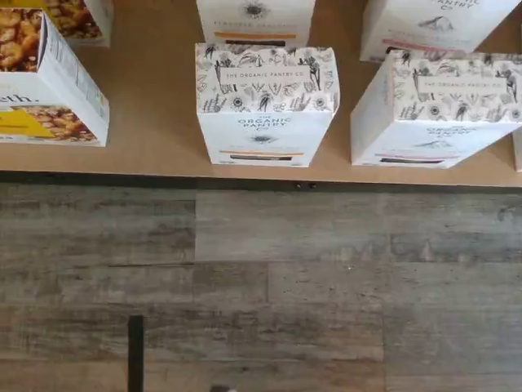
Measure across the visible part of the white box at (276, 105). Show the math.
True size: about 12.1 cm
Edges: (196, 103), (336, 108)
Size in the image = sqrt((336 - 196)^2 + (108 - 103)^2) = 140 px
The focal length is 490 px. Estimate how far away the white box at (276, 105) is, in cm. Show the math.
Depth = focal length * true size / size in the image = 490 * 12.1 / 140 = 42.4 cm
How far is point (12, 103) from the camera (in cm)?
45.8
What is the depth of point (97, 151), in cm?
59.5
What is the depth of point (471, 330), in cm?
64.7
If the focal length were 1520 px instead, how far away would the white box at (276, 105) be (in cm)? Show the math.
Depth = focal length * true size / size in the image = 1520 * 12.1 / 140 = 131.4 cm
